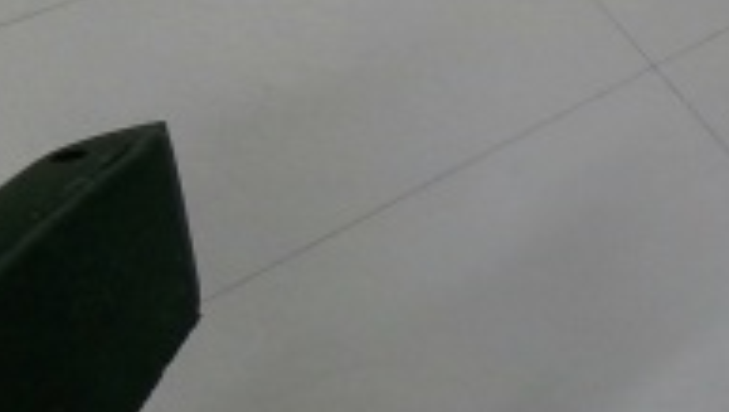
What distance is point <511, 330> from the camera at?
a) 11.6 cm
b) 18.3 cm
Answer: b
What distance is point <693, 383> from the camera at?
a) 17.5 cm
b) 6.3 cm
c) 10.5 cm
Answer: a
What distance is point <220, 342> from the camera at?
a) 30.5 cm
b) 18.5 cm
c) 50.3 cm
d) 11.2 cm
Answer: b
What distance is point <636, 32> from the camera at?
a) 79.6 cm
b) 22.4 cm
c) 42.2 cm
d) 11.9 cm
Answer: b
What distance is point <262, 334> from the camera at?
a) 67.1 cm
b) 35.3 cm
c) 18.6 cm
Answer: c
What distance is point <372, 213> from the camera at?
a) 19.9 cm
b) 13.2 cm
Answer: a
